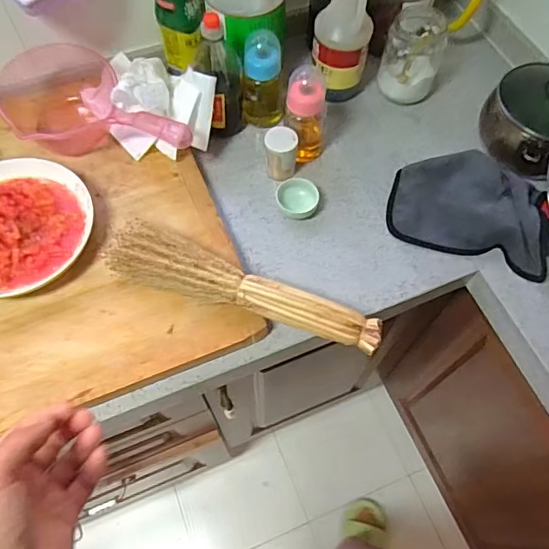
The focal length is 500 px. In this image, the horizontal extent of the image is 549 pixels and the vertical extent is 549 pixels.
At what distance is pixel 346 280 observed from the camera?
68.5cm

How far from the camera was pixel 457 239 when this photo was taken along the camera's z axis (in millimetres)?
695

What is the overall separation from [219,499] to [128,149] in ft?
3.120

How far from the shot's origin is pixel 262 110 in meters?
0.794

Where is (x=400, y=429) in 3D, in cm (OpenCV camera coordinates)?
(33.6, 41.5, 133.6)

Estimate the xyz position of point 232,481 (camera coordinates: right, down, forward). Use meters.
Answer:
(-0.111, 0.543, 1.310)

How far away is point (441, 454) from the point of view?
115.6 cm

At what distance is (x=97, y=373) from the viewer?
59.3cm

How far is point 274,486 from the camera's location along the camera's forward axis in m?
1.313

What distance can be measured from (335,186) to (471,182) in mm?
195

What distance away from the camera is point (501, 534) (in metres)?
1.034

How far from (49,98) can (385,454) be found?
3.761 feet

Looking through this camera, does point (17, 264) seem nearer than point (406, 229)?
Yes

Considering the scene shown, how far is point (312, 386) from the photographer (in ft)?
3.896

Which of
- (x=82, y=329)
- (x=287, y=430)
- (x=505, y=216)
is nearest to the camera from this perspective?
(x=82, y=329)

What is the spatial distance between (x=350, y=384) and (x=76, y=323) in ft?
2.481

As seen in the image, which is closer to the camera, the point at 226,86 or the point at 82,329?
the point at 82,329

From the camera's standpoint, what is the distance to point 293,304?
0.598m

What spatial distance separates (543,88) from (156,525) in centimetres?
124.6

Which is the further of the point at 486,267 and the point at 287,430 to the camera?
the point at 287,430

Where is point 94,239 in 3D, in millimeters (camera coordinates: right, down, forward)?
(-237, -46, 657)

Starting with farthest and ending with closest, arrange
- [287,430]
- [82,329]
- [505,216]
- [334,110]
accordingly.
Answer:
[287,430] > [334,110] > [505,216] > [82,329]

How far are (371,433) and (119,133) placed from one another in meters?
1.012
